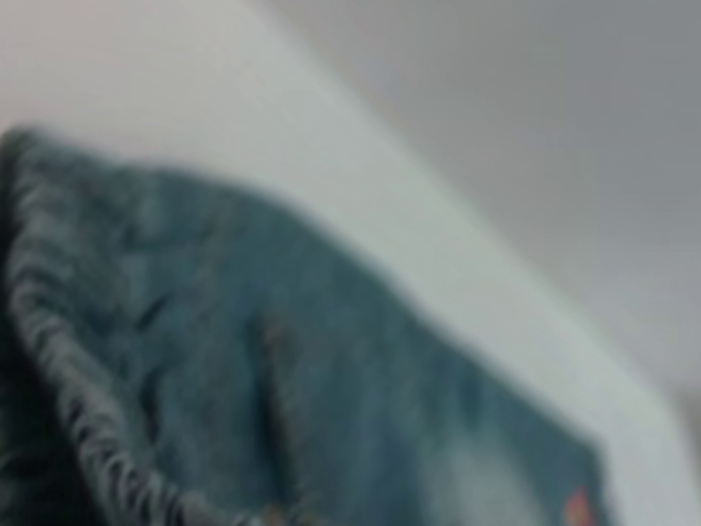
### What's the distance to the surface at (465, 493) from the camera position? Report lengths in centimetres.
~45.2 centimetres

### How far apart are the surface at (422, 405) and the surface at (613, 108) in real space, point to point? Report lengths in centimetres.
~21.5 centimetres

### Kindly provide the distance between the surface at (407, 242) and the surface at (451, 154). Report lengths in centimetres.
~9.0 centimetres

